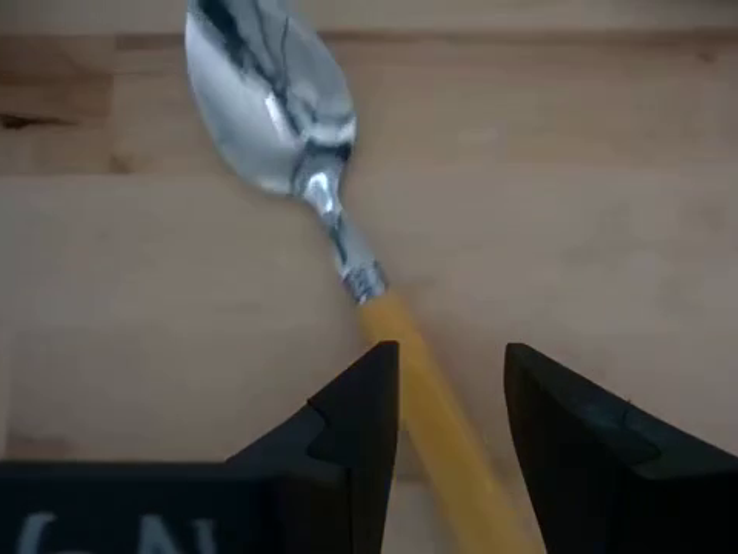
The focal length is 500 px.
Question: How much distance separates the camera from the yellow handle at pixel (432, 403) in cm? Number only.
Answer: 13.0

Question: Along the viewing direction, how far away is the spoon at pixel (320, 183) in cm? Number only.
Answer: 15.0

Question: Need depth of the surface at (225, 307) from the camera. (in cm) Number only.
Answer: 15.5

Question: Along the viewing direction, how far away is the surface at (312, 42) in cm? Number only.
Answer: 14.2

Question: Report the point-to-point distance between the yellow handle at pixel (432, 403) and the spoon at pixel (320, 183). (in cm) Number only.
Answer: 7.1

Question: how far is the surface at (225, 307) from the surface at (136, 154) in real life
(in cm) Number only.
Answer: 5.6

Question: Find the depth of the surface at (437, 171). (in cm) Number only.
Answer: 15.3

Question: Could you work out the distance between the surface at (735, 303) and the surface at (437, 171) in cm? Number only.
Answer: 10.0

